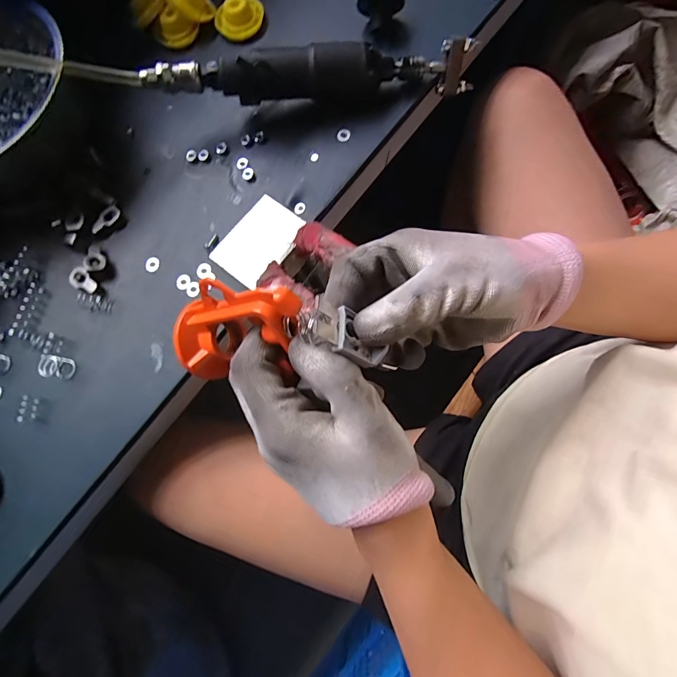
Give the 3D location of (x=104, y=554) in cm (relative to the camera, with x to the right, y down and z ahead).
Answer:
(-44.3, 41.0, 70.9)

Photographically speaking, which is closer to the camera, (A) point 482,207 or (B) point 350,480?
(B) point 350,480

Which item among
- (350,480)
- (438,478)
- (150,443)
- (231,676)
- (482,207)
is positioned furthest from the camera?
(231,676)

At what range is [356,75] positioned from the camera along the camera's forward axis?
0.323 metres

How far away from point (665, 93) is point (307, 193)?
1.778 feet

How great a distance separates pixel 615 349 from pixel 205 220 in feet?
1.110

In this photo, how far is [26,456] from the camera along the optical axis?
302mm

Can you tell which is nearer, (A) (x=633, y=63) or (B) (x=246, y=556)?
(B) (x=246, y=556)

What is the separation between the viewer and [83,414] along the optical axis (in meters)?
0.309

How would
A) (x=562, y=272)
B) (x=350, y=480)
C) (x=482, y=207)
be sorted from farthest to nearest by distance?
(x=482, y=207) > (x=562, y=272) > (x=350, y=480)

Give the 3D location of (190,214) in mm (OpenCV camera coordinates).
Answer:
(-135, -113, 340)

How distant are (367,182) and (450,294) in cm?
25.7

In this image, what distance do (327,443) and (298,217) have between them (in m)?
0.213

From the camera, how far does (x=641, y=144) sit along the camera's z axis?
0.569 m

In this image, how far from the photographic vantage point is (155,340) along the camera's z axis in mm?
313

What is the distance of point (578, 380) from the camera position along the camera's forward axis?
0.279 m

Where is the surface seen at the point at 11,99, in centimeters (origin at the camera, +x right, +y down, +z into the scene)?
(-32.0, -23.4, 36.6)

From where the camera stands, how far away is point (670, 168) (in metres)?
0.528

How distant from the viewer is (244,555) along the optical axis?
35.1cm

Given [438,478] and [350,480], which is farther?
[438,478]

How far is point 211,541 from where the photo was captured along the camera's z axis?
0.349 metres

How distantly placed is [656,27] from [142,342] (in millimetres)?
716

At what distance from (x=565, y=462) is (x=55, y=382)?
40.3 cm
